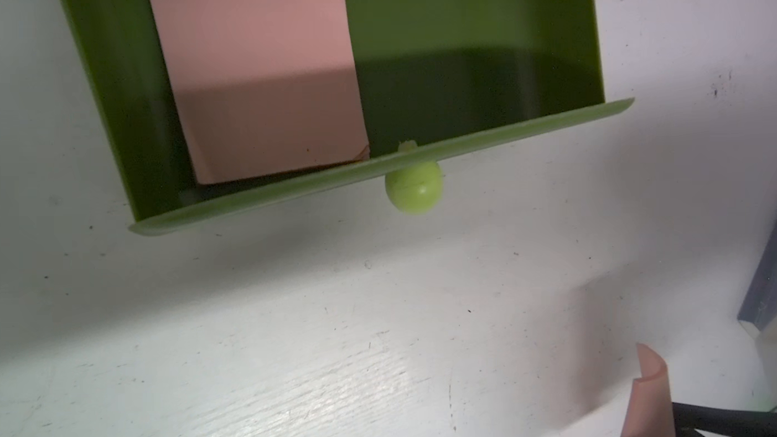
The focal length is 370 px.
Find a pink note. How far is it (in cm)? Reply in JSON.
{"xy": [252, 25], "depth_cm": 15.8}
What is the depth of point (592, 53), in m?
0.171
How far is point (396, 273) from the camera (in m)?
0.196
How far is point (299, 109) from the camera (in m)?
0.168
